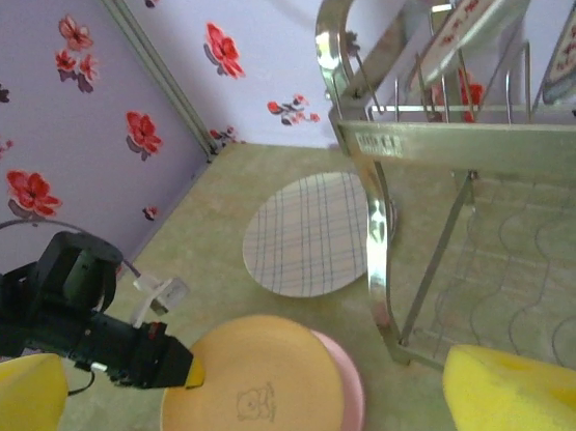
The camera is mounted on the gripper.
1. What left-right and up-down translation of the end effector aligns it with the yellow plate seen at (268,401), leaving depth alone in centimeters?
2.3 cm to the right, 31.7 cm down
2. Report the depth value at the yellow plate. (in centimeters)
45.8 cm
